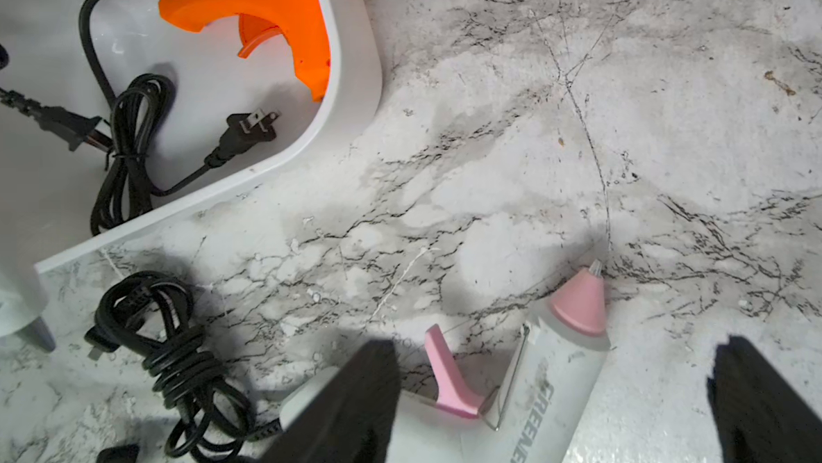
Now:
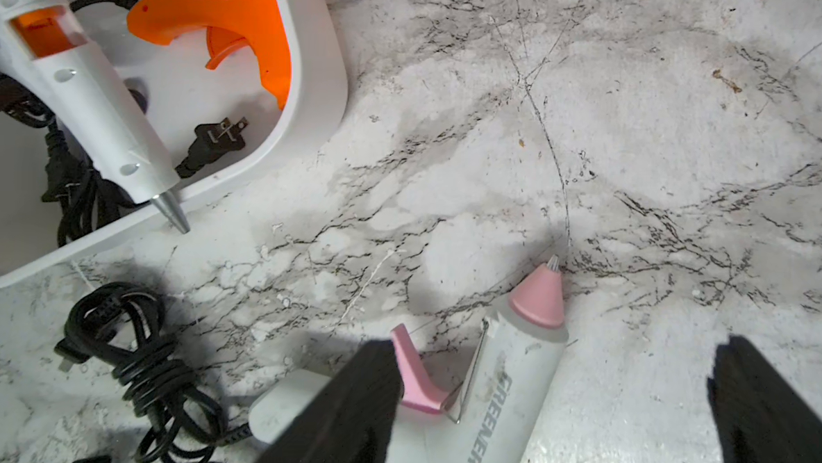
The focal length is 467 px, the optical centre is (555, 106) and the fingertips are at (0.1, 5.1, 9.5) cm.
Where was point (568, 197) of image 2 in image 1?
[609, 199]
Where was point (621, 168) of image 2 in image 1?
[665, 171]
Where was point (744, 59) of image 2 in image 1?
[798, 60]
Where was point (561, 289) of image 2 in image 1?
[603, 295]
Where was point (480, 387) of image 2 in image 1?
[519, 394]
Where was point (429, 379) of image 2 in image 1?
[463, 382]
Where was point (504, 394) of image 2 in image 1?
[546, 402]
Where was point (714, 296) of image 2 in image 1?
[762, 307]
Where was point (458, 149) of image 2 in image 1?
[495, 147]
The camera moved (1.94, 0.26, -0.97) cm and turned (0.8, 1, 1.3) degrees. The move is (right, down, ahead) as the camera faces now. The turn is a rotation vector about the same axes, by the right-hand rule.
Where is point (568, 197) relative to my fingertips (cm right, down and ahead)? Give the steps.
Match in image 1: (609, 199)
Lens distortion: small
Without the rotation = (609, 199) rotated by (-0.8, -1, -1.3) degrees = (603, 204)
Disparity in x = 603 - 568 = 35 px
Pixels from centre = 603 - 555 = 48 px
Depth = (focal length * move right - pixels from centre * move ahead) / disparity = (467 * 1.94 - 48 * (-0.97)) / 35 = (905.98 - (-46.56)) / 35 = 952.54 / 35 = 27.2 cm
Right of the camera ~ 0.8 cm
Down from the camera ~ 5.0 cm
From the fingertips = (right, down, depth) - fingertips = (0.8, 5.0, 27.2) - (0.1, 5.1, 9.5) = (0.7, -0.1, 17.7) cm
Would the fingertips close on that exact spot? no
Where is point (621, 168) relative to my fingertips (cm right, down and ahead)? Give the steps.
Match in image 1: (665, 171)
Lens distortion: small
Without the rotation = (665, 171) rotated by (-0.8, -1, -1.3) degrees = (658, 175)
Disparity in x = 658 - 621 = 37 px
Pixels from centre = 658 - 555 = 103 px
Depth = (focal length * move right - pixels from centre * move ahead) / disparity = (467 * 1.94 - 103 * (-0.97)) / 37 = (905.98 - (-99.91)) / 37 = 1005.89 / 37 = 27.2 cm
Right of the camera ~ 3.8 cm
Down from the camera ~ 3.4 cm
From the fingertips = (right, down, depth) - fingertips = (3.8, 3.4, 27.2) - (0.1, 5.1, 9.5) = (3.7, -1.7, 17.7) cm
Would the fingertips close on that exact spot? no
